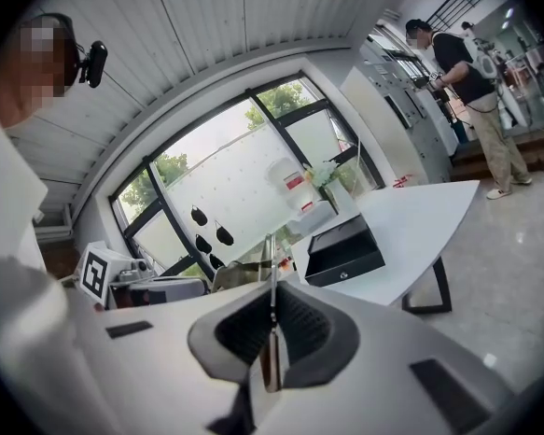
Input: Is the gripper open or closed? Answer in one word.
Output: Closed
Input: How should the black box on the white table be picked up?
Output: Grip its sides and keep it level
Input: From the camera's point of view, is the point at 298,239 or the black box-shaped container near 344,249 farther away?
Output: point at 298,239
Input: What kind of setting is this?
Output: Indoor room with large windows
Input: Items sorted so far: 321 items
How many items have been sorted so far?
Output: So far, 321 items have been sorted.
